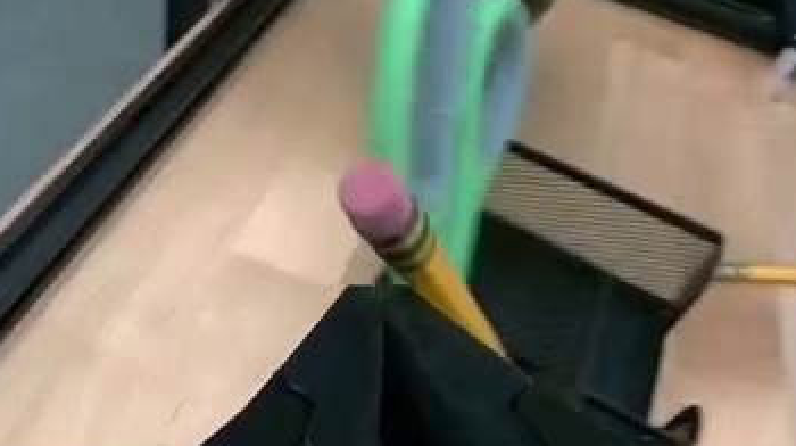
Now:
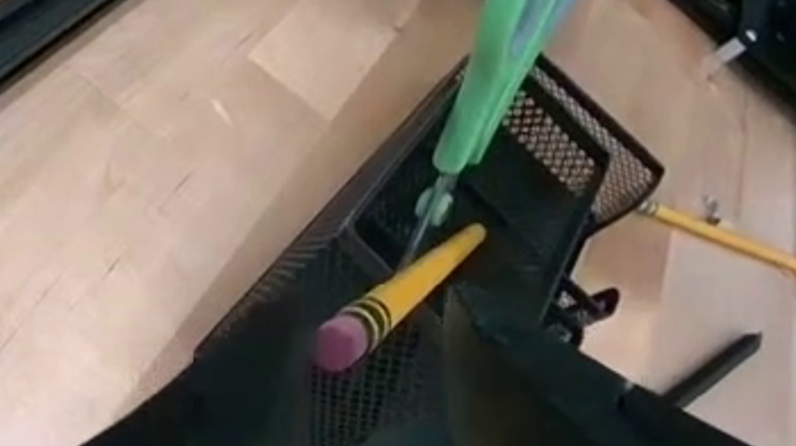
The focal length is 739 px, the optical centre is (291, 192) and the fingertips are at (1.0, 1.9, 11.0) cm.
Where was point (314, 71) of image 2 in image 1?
[308, 239]
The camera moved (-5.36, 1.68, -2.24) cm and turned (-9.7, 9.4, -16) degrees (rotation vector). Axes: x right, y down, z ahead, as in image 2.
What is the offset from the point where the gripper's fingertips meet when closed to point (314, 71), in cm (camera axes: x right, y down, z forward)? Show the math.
In image 1: (308, 239)
Lens distortion: small
With the camera's turn undone = (308, 239) rotated by (9.7, -9.4, 16) degrees = (191, 101)
Disparity in x = 191 - 314 = -123 px
Pixels from centre = 191 - 291 = -100 px
Depth = (focal length * move right - pixels from centre * move ahead) / disparity = (739 * (-5.36) - (-100) * (-2.24)) / (-123) = (-3961.04 - 224) / (-123) = -4185.04 / (-123) = 34.0 cm
Right of the camera = (x - centre x) * depth / focal length = (314 - 291) * 34.0 / 739 = 1.1 cm
Down from the camera = (y - centre y) * depth / focal length = (71 - 192) * 34.0 / 739 = -5.6 cm
Offset = (right, down, depth) - fingertips = (1.1, -5.6, 34.0) - (1.0, 1.9, 11.0) = (0.1, -7.5, 23.0) cm
Would closing now pinch that exact spot? no
